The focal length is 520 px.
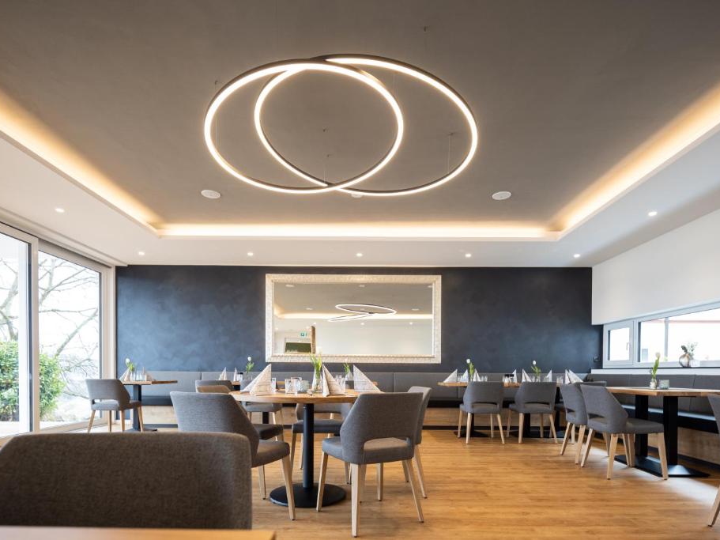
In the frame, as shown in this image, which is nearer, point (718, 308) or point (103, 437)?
point (103, 437)

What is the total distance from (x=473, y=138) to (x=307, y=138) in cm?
159

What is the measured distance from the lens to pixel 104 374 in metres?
8.69

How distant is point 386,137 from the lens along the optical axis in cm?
443

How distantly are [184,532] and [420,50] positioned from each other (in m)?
3.07

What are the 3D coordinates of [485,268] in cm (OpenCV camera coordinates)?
(220, -3, 902)

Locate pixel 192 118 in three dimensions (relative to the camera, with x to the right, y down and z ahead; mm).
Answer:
(-1321, -1191, 4071)

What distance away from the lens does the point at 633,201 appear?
5.28 meters

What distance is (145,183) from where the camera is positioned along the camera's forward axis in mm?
5521

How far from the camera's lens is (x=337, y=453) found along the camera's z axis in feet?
10.7

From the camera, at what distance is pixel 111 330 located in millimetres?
8793

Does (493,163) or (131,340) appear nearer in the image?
(493,163)

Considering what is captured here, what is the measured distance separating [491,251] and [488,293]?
1.36m

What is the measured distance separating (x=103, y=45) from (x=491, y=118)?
108 inches

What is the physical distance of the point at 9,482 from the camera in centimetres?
105

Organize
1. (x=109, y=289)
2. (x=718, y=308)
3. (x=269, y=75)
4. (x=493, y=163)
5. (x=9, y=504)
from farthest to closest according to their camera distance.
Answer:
(x=109, y=289) > (x=718, y=308) > (x=493, y=163) > (x=269, y=75) > (x=9, y=504)

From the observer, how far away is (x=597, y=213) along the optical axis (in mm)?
5795

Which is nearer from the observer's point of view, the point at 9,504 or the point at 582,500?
the point at 9,504

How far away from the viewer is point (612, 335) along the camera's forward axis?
8668mm

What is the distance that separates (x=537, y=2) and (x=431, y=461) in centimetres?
431

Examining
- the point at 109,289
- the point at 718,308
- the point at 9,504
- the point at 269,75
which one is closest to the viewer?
the point at 9,504

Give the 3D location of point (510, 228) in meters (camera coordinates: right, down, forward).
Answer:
(2.15, -0.60, 7.34)

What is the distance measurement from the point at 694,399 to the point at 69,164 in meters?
6.86
